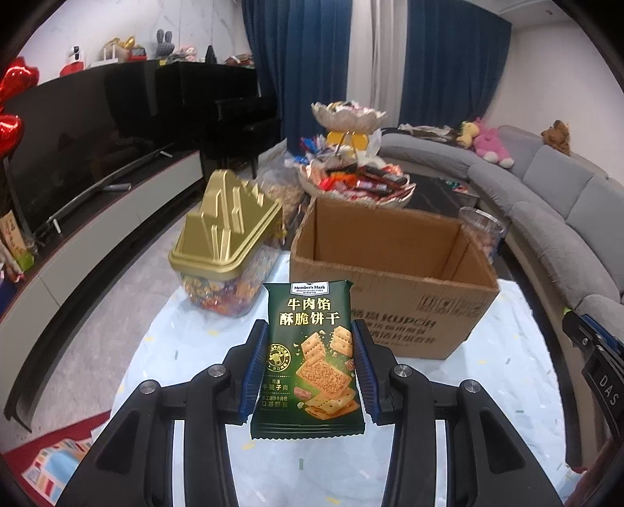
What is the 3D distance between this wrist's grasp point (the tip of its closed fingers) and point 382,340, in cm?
18.6

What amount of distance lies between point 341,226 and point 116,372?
0.93 m

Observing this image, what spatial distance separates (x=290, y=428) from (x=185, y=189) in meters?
1.64

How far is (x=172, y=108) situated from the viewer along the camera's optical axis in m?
1.23

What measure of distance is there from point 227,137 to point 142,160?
0.75 metres

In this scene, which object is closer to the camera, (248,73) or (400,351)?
(400,351)

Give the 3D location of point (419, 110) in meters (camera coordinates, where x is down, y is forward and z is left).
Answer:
(-1.622, 1.942, -1.156)

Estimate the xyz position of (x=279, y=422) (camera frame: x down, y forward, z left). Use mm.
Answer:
(70, 89, 13)

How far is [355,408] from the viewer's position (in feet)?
0.30

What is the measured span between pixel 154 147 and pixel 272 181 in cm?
148.7

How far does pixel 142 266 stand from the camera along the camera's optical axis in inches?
41.68

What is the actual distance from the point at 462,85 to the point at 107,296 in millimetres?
3408

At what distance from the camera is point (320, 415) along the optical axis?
0.09m

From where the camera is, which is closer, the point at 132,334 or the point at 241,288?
the point at 241,288

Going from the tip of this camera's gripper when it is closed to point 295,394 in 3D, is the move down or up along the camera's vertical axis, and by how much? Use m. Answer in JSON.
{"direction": "down", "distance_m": 0.023}

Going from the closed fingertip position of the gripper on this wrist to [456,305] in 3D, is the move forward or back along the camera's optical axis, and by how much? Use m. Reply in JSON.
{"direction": "forward", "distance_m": 0.086}

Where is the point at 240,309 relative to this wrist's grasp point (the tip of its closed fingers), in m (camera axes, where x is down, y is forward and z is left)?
(0.033, 0.221, 0.104)

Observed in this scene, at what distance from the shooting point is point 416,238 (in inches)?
13.19

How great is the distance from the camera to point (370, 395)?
0.07 meters

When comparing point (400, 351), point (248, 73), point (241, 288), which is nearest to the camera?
point (400, 351)

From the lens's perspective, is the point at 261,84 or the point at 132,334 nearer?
the point at 132,334

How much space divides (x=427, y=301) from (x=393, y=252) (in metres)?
0.15

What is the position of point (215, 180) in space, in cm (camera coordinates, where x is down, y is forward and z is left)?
(-12.1, 31.0, 13.3)

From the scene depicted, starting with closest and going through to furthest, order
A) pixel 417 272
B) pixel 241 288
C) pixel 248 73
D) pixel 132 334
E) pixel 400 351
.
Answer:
1. pixel 400 351
2. pixel 241 288
3. pixel 417 272
4. pixel 132 334
5. pixel 248 73

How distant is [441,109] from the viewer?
1868mm

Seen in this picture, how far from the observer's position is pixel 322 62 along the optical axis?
175.3cm

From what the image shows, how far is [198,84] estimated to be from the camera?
4.236ft
